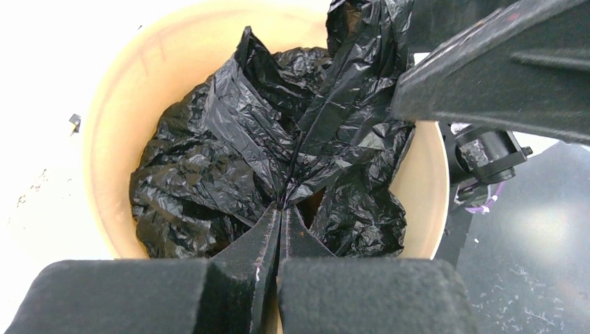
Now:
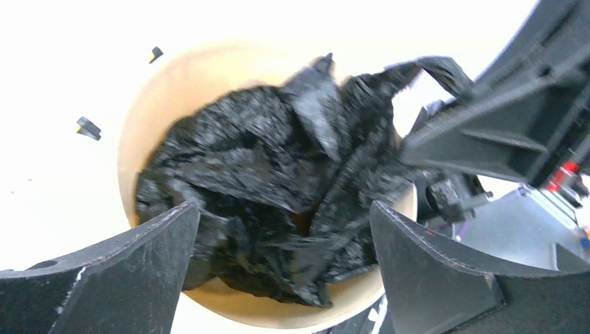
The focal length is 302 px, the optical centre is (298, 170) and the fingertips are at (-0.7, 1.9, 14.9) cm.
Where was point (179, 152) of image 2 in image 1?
[172, 144]
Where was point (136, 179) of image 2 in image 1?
[129, 181]
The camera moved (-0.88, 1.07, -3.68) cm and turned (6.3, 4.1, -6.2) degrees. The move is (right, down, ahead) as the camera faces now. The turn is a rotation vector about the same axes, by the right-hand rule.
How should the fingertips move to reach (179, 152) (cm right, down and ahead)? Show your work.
Same point in image 1: (172, 144)
Lens distortion: small
Corrected for the turn = (172, 144) rotated by (-6.3, -4.1, 6.2) degrees = (149, 162)
Shift in x = 149 − 179 = -30 px
Pixels from centre = 149 − 298 = -149 px
Depth = (focal length × move right − pixels from centre × move ahead) ÷ shift = (302 × (-0.88) − (-149) × (-3.68)) ÷ (-30) = (-265.76 − 548.32) ÷ (-30) = -814.08 ÷ (-30) = 27.1 cm
Right of the camera = (x − centre x) × depth ÷ focal length = (179 − 298) × 27.1 ÷ 302 = -10.7 cm
Down from the camera = (y − centre y) × depth ÷ focal length = (152 − 170) × 27.1 ÷ 302 = -1.6 cm
From the fingertips = (right, down, depth) − fingertips = (-10.7, -1.6, 27.1) − (-0.7, 1.9, 14.9) = (-10.0, -3.5, 12.2) cm
Is that point where the fingertips would close? no
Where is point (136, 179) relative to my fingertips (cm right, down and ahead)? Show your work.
Same point in image 1: (129, 181)
Lens distortion: small
Corrected for the turn = (129, 181) rotated by (-6.3, -4.1, 6.2) degrees = (96, 195)
Shift in x = 96 − 136 = -40 px
Pixels from centre = 96 − 298 = -202 px
Depth = (focal length × move right − pixels from centre × move ahead) ÷ shift = (302 × (-0.88) − (-202) × (-3.68)) ÷ (-40) = (-265.76 − 743.36) ÷ (-40) = -1009.12 ÷ (-40) = 25.2 cm
Right of the camera = (x − centre x) × depth ÷ focal length = (136 − 298) × 25.2 ÷ 302 = -13.5 cm
Down from the camera = (y − centre y) × depth ÷ focal length = (179 − 170) × 25.2 ÷ 302 = 0.8 cm
From the fingertips = (right, down, depth) − fingertips = (-13.5, 0.8, 25.2) − (-0.7, 1.9, 14.9) = (-12.8, -1.1, 10.3) cm
Is that point where the fingertips would close? no
